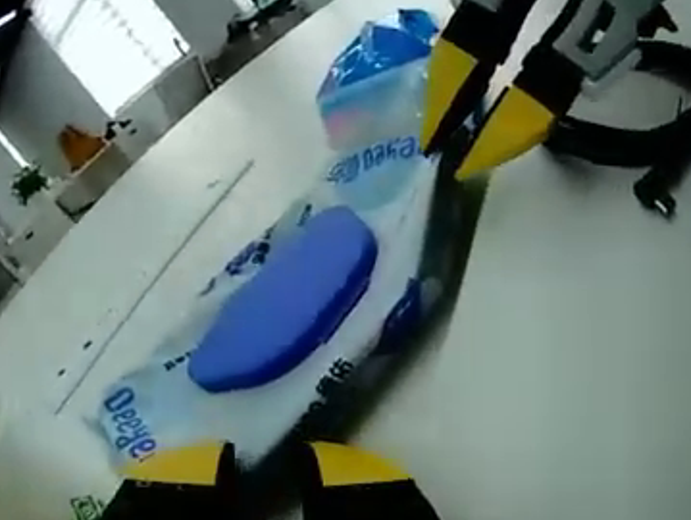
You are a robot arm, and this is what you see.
Question: How much distance separates the camera from pixel (181,54)? Give it in metres. A rough figure will do.
Answer: I'd say 2.89 meters.

Question: Depth of pixel (312,409) from the viewer? Give it in metres. A rough figure will do.
Answer: Looks like 0.13 meters.

Question: What depth would a depth sensor at the camera report for pixel (593,301)? Give it in metres. A rough figure will do.
Answer: It's 0.12 meters away.

